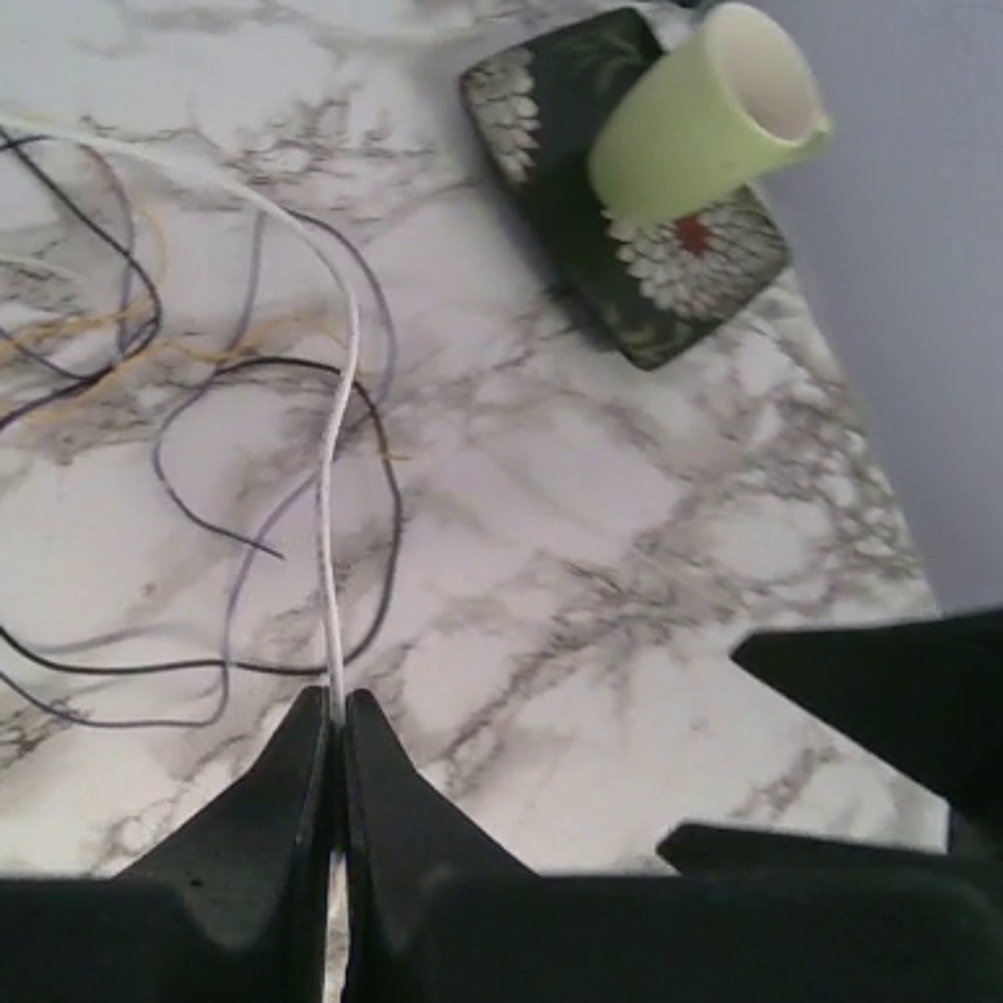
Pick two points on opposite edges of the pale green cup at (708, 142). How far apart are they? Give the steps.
True span ≈ 7.8 cm
Edge pixels: (667, 55), (732, 191)
Span in the image = sqrt((732 - 667)^2 + (191 - 55)^2) = 151 px
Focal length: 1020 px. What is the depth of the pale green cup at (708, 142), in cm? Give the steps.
Depth = focal length * true span / span in the image = 1020 * 7.8 / 151 = 52.7 cm
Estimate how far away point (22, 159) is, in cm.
43.0
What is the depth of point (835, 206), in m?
0.74
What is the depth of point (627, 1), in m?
0.70
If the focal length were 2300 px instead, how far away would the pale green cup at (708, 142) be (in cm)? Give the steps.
Depth = focal length * true span / span in the image = 2300 * 7.8 / 151 = 118.8 cm
